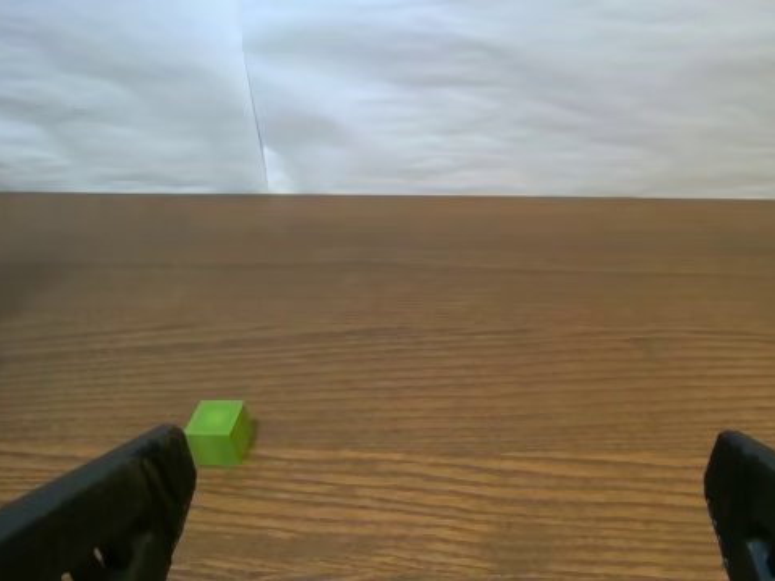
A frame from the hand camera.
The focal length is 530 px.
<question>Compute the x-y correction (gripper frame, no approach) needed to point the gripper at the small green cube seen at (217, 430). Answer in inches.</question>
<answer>Left: 5.1 inches / down: 5.0 inches</answer>
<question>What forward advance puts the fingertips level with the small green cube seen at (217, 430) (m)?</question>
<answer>0.144 metres</answer>
